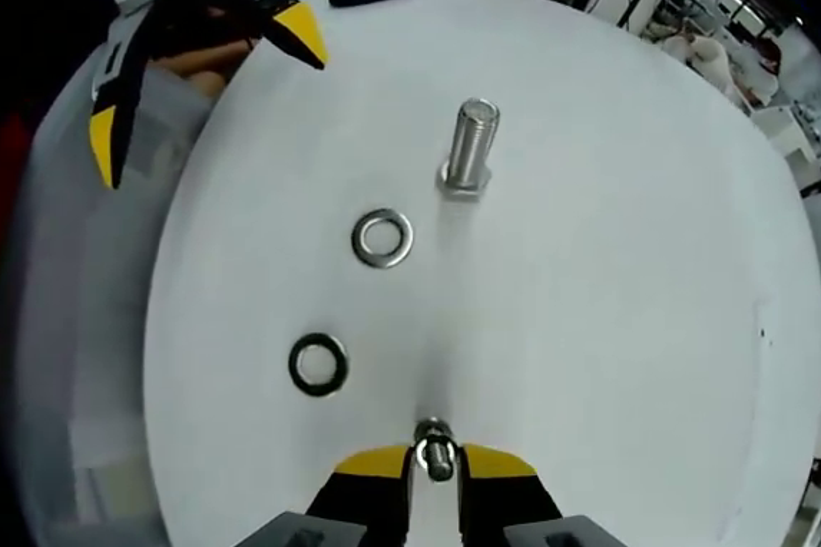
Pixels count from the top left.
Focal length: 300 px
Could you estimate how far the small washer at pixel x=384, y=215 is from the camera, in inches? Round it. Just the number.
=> 7
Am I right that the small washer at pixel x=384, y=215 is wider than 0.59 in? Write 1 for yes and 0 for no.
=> 1
